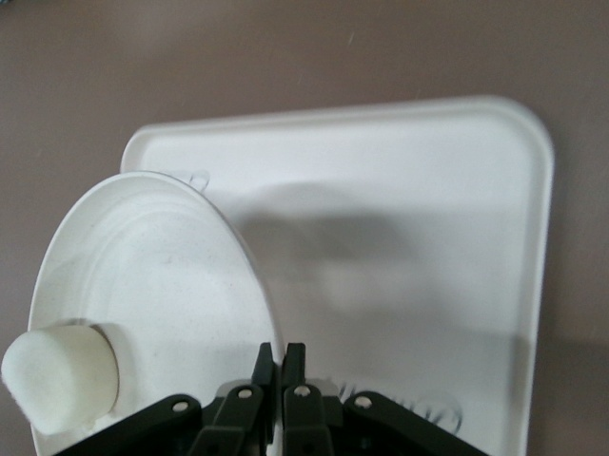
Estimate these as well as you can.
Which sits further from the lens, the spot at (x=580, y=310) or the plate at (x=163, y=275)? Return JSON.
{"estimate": "plate at (x=163, y=275)"}
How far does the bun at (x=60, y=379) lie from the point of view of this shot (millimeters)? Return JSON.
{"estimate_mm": 198}
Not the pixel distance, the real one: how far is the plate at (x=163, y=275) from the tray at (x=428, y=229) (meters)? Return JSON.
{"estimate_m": 0.149}
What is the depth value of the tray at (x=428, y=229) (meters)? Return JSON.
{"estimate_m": 0.198}
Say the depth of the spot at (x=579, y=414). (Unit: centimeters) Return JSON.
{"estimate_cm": 17.3}
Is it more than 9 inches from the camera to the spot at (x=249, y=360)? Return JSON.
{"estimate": false}
